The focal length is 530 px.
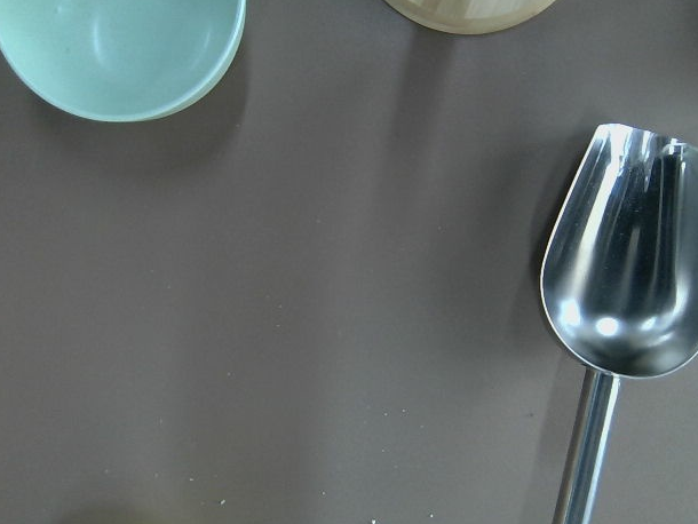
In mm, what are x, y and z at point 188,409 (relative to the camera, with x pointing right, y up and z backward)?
(-103, -94, -340)

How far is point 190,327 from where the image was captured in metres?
0.337

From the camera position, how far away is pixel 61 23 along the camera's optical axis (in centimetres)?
30.5

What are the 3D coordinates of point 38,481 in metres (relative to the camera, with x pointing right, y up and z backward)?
(-0.202, -0.143, -0.347)

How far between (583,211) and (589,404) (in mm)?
116

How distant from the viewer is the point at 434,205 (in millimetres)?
327

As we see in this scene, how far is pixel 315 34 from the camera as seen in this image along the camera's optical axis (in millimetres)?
324

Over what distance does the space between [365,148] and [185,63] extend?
0.387ft

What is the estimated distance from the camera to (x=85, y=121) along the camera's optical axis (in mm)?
332

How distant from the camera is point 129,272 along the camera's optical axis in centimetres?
33.7

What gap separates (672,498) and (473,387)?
0.474ft

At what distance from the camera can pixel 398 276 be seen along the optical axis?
33.1 cm

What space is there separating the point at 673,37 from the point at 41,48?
1.205 ft

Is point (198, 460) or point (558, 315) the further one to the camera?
point (198, 460)

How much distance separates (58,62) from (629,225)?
0.338 metres

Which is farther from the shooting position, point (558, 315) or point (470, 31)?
point (470, 31)

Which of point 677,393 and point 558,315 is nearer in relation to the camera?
point 558,315

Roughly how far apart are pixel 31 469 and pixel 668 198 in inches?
16.91

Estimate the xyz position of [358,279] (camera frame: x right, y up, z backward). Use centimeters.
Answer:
(0.6, -1.1, -33.2)

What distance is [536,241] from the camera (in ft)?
1.072

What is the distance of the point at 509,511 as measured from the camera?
33.7cm
